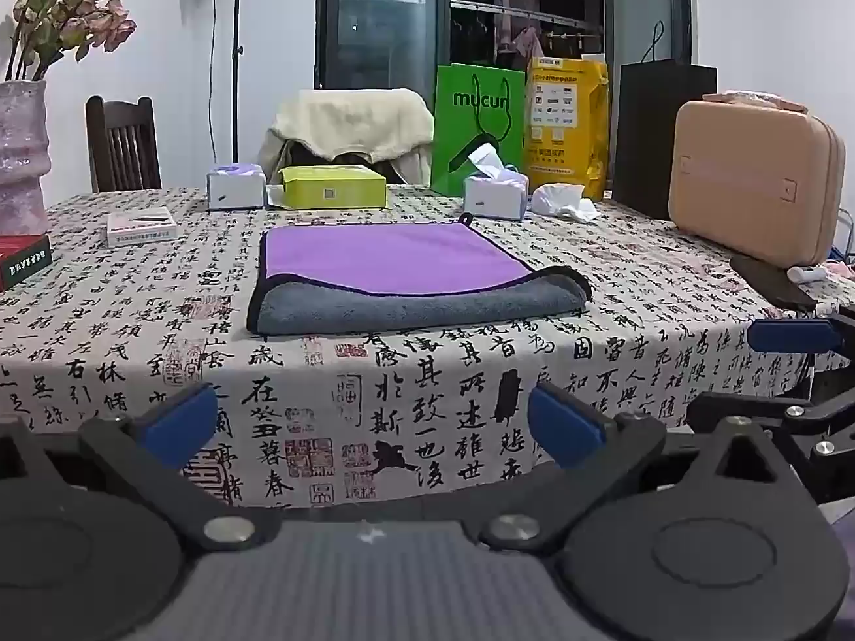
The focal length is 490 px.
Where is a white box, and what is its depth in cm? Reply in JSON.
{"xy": [236, 186], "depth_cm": 79.0}
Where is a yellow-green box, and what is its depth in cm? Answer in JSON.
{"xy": [312, 186], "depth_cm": 80.6}
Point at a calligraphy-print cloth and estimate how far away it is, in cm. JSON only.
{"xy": [323, 419], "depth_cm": 33.5}
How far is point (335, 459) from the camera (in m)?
0.345
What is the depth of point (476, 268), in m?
0.519
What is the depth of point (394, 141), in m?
1.781
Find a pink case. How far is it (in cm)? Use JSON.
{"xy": [755, 180], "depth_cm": 55.9}
